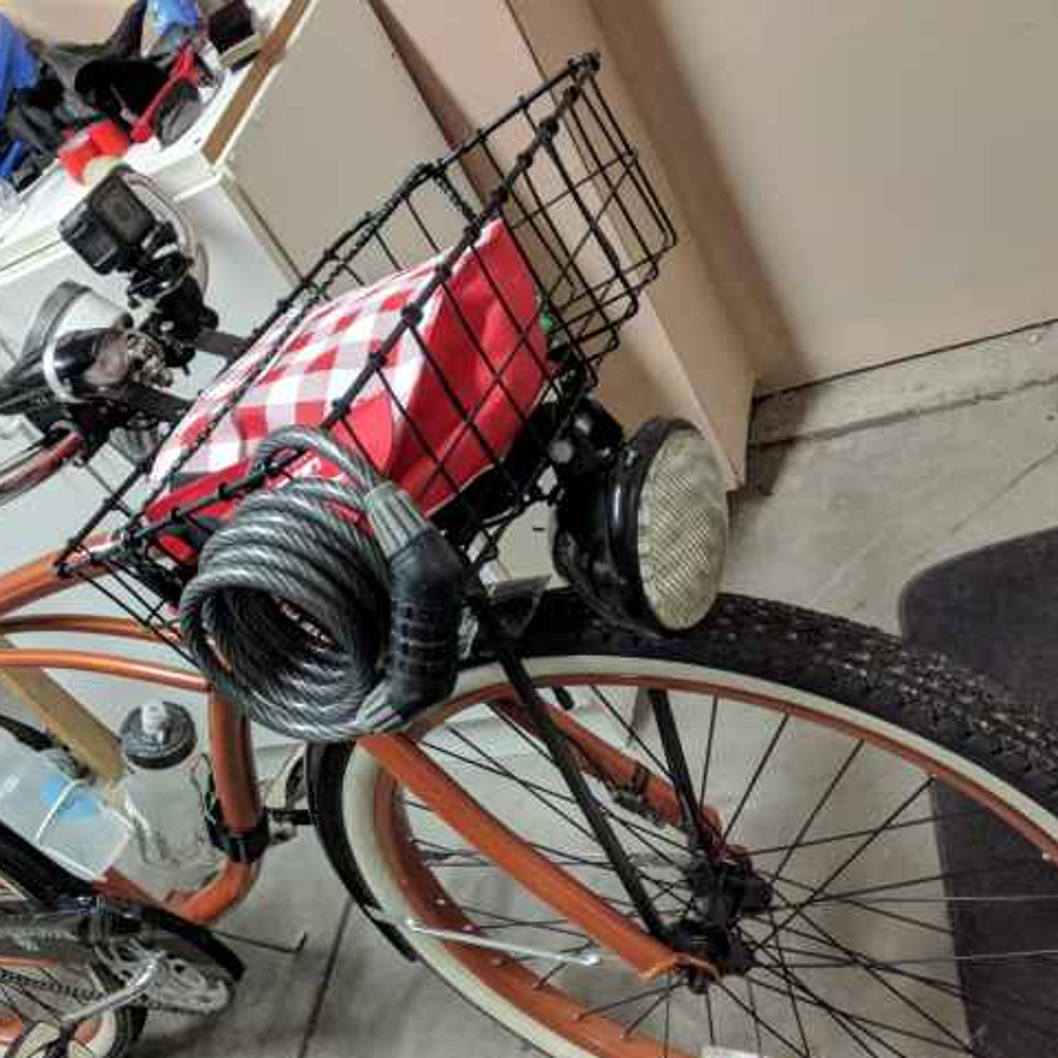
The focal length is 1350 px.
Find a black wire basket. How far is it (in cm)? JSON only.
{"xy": [430, 350], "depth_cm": 72.9}
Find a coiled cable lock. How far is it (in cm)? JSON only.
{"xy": [326, 601], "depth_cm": 64.0}
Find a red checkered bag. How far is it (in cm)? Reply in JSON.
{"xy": [401, 403], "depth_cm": 71.7}
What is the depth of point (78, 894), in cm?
123.3
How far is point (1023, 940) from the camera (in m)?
1.108
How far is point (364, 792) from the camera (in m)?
0.982
